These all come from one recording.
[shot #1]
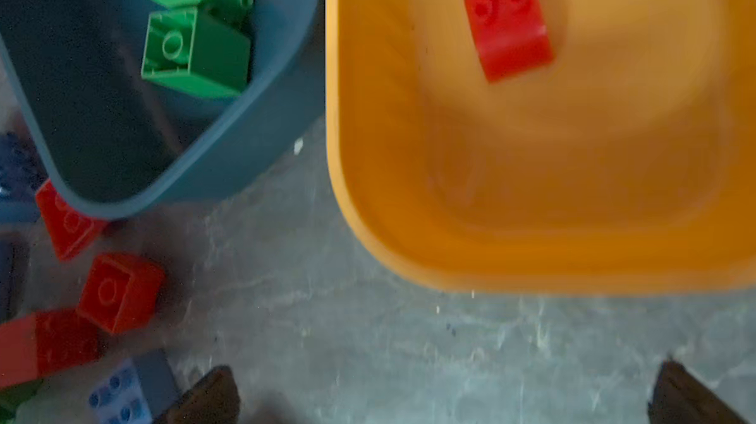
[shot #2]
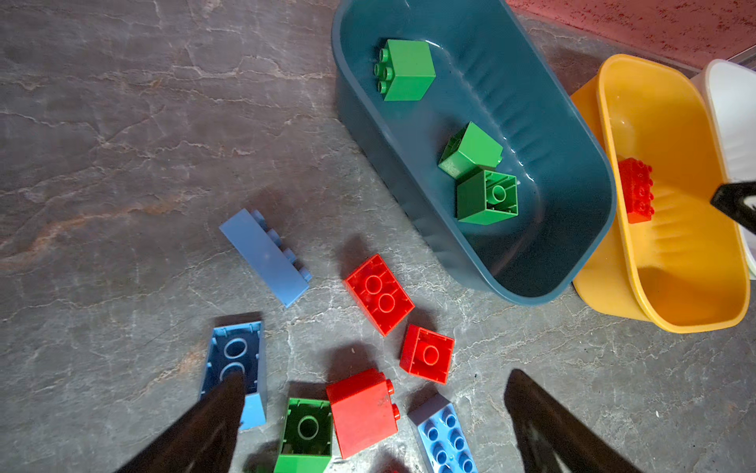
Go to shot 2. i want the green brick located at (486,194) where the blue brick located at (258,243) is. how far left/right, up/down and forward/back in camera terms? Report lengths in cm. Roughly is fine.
Left by 17cm / down by 4cm / back by 5cm
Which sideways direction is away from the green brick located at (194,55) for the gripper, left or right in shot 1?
Right
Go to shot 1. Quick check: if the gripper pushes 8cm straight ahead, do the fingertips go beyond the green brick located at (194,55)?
No
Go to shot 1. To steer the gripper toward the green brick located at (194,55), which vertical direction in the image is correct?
Up
